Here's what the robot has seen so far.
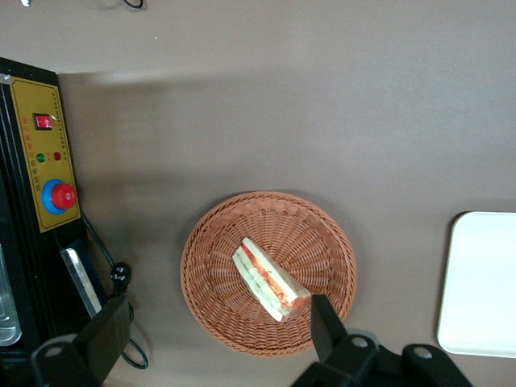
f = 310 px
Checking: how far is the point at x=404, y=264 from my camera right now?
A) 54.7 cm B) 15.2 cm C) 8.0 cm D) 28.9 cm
A)
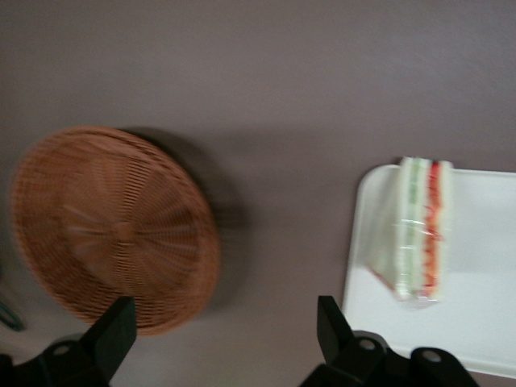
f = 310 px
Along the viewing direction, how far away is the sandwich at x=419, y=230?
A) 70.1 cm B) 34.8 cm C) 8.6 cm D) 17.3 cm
B)
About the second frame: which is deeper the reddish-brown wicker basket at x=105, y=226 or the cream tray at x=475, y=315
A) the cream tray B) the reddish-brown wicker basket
B)
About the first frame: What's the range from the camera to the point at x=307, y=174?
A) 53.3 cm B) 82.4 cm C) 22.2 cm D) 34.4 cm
A)
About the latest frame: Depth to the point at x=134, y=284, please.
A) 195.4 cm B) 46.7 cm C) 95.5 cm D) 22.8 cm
B)
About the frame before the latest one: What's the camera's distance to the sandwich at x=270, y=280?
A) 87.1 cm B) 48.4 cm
B)
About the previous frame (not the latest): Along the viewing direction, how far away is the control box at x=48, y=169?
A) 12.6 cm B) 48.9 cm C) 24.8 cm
B)
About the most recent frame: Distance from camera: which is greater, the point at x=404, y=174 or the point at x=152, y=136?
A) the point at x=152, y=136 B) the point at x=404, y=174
A)
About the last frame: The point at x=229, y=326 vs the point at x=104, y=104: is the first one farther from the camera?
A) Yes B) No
A)
